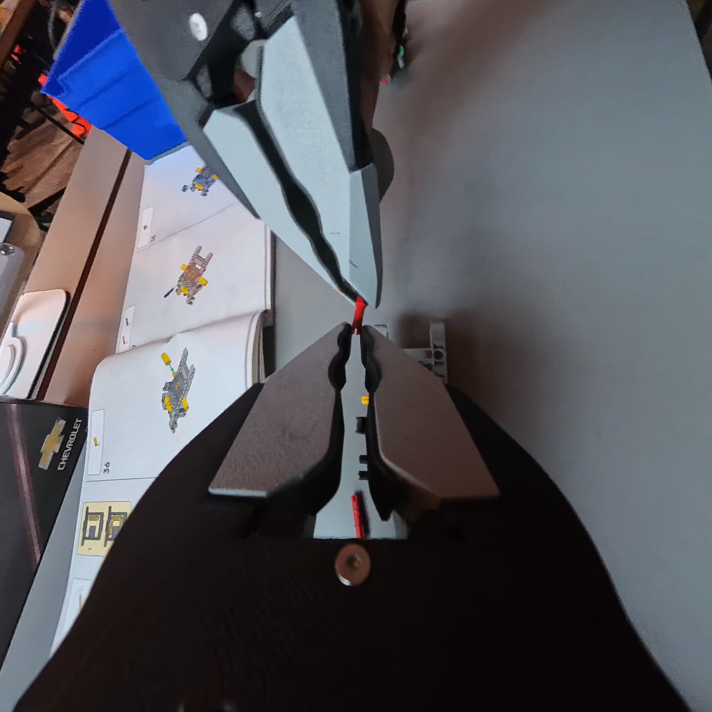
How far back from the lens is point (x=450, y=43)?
Depth: 0.240m.
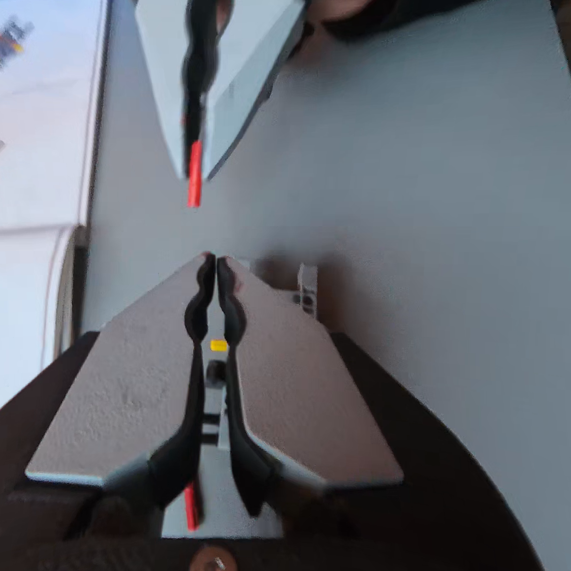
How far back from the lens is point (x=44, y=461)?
Depth: 0.060m.
